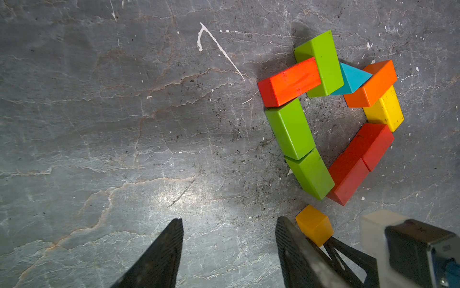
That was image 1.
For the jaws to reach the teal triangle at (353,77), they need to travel 15 cm right, 6 cm up and 14 cm forward.
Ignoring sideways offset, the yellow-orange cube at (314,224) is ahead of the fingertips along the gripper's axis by 8 cm.
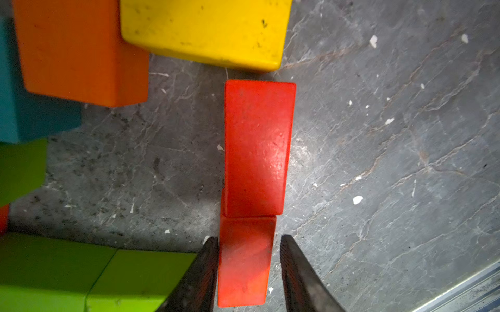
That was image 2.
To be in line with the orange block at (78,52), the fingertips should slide 6 cm left.
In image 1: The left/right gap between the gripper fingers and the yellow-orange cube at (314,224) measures 11 cm right.
